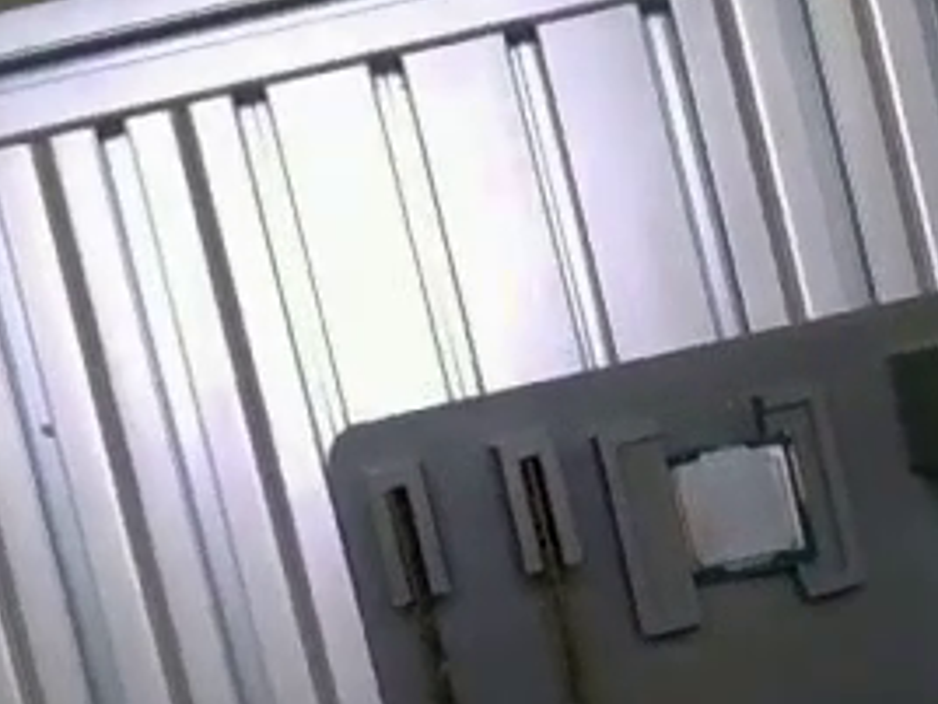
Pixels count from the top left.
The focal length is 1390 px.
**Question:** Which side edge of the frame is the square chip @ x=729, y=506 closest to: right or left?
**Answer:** Right.

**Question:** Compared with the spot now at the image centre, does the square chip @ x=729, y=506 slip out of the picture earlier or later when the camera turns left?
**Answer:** Earlier.

